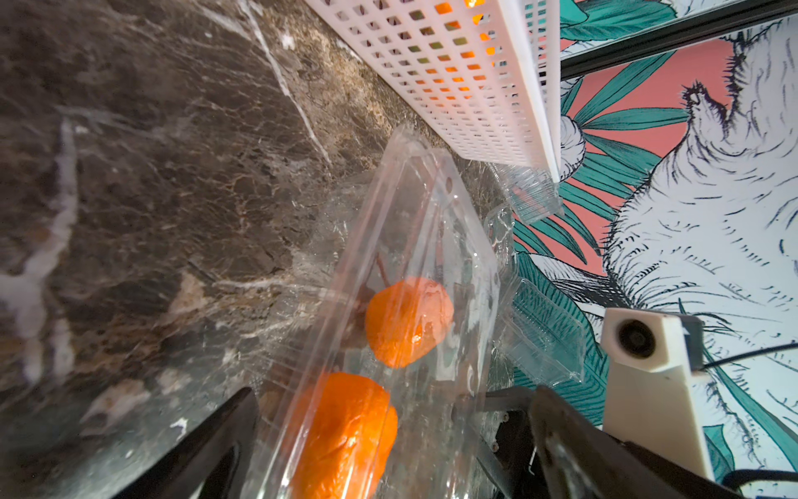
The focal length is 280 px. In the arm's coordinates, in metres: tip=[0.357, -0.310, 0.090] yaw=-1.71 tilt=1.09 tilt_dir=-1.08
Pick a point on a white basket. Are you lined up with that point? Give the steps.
White basket: pixel (469, 63)
Where the gripper would land if it went straight down: (266, 362)
Offset right in the image: about 0.065 m
Offset up in the image: about 0.147 m
Image right, in the arm's axes = (cos(yaw), sin(yaw)) = (cos(-1.71), sin(-1.71)) = (-0.139, -0.990)
Image up, in the arm's axes = (-sin(yaw), cos(yaw)) = (0.990, -0.139)
Move = offset right * image right + offset up * image up = 0.065 * (-0.139, -0.990) + 0.147 * (0.990, -0.139) = (0.136, -0.085) m
New position = tip + move = (0.357, -0.310) + (0.136, -0.085) = (0.493, -0.395) m
Length of the move = sqrt(0.136^2 + (-0.085)^2) = 0.160 m
Lined up (within 0.02 m)? 0.160 >= 0.02, so no
